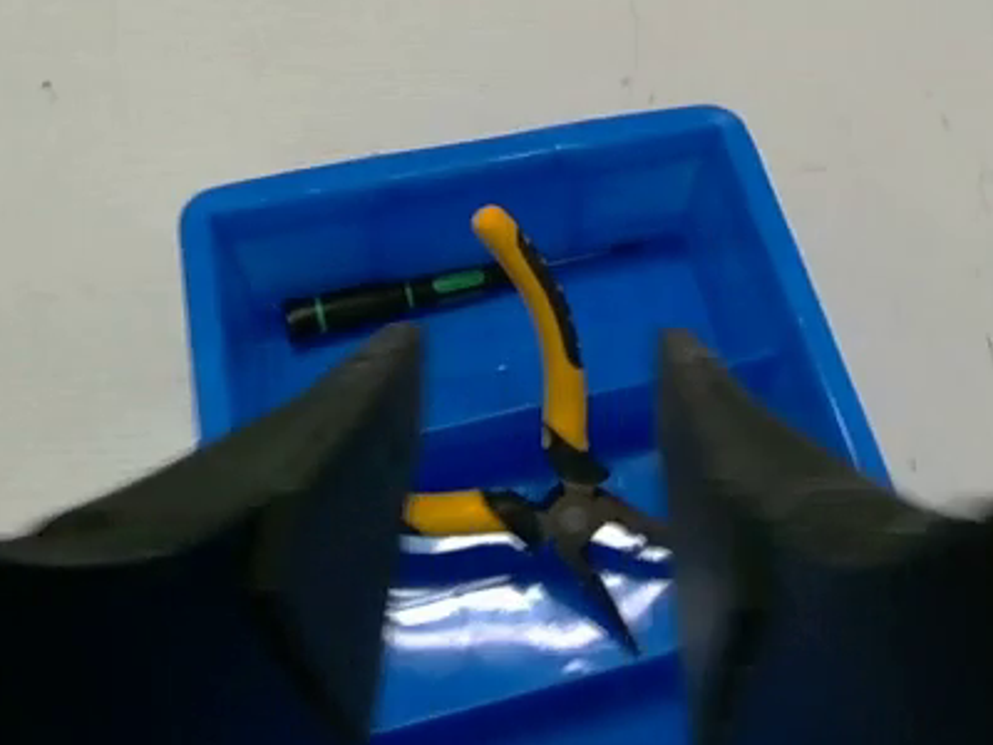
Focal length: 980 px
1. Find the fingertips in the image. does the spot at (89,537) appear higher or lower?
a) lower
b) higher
a
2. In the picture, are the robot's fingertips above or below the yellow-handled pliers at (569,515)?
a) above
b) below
a
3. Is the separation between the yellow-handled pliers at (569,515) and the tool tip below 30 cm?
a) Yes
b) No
a
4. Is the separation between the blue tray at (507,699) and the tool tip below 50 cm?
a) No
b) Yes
b
